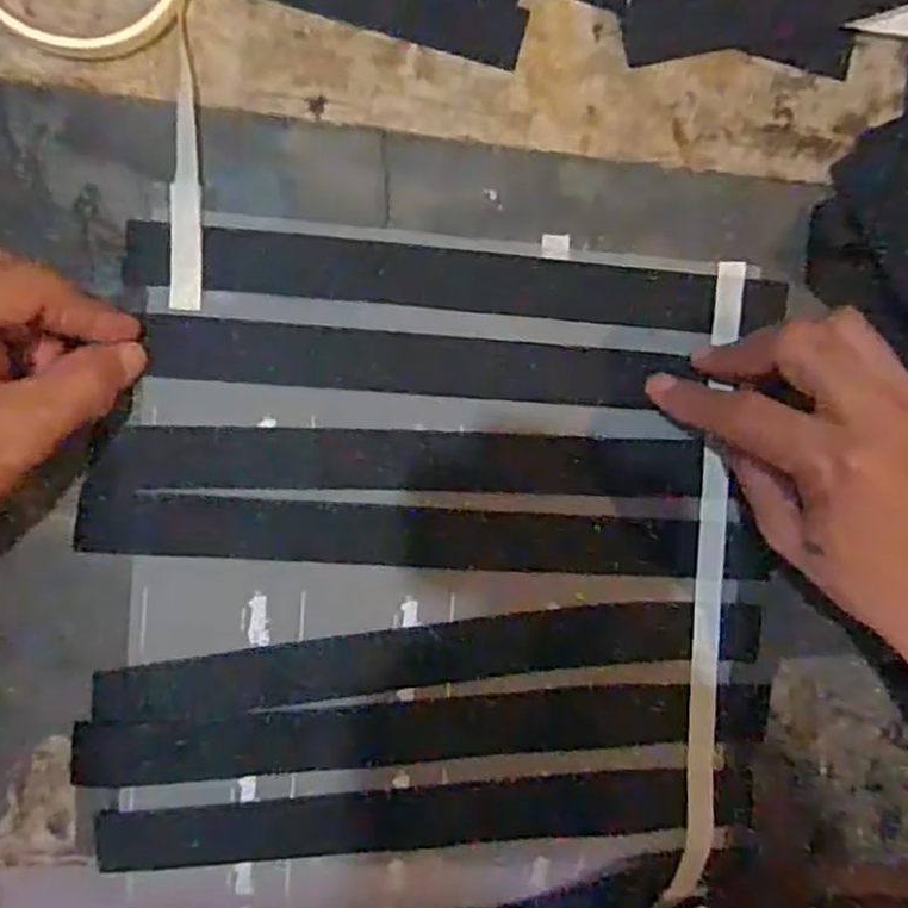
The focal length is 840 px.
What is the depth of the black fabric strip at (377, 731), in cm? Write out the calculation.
Opposite edges: (73, 756), (686, 713)
Actual size ~ 26.0 cm
Size in pixels = sqrt((686 - 73)**2 + (756 - 713)**2) = 615 px
Depth = focal length * actual size / size in pixels = 840 * 26.0 / 615 = 35.5 cm
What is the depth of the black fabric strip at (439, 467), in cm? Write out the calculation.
Opposite edges: (103, 455), (699, 467)
Actual size ~ 25.1 cm
Size in pixels = sqrt((699 - 103)**2 + (467 - 455)**2) = 596 px
Depth = focal length * actual size / size in pixels = 840 * 25.1 / 596 = 35.4 cm
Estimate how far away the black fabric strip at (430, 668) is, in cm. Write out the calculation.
Opposite edges: (93, 697), (691, 626)
Actual size ~ 25.6 cm
Size in pixels = sqrt((691 - 93)**2 + (697 - 626)**2) = 602 px
Depth = focal length * actual size / size in pixels = 840 * 25.6 / 602 = 35.7 cm
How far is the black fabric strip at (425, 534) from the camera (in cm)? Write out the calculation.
Opposite edges: (78, 516), (694, 556)
Actual size ~ 26.2 cm
Size in pixels = sqrt((694 - 78)**2 + (556 - 516)**2) = 617 px
Depth = focal length * actual size / size in pixels = 840 * 26.2 / 617 = 35.7 cm
